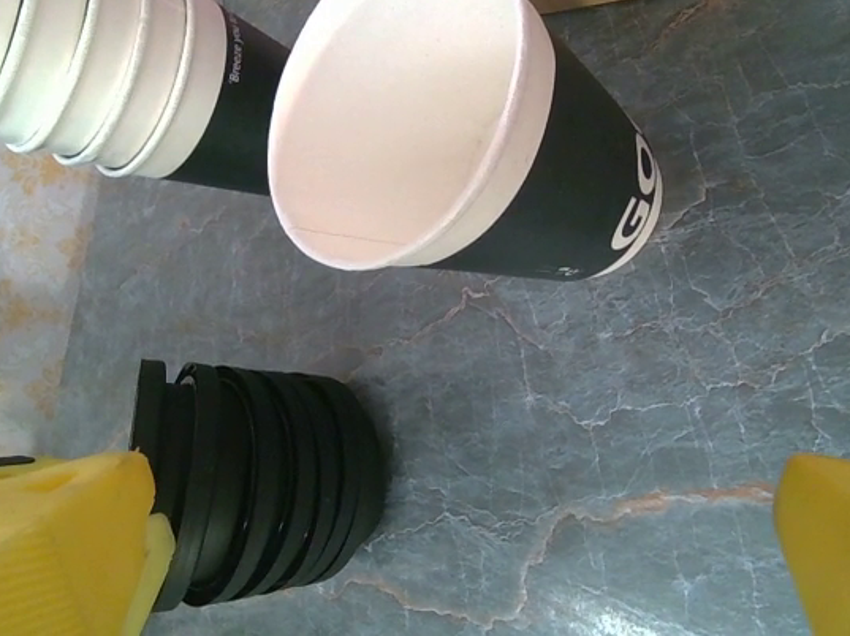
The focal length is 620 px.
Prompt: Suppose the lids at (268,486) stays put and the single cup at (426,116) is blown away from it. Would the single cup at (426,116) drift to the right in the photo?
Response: yes

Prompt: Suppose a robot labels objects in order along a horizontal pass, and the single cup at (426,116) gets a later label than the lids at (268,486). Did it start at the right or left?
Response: left

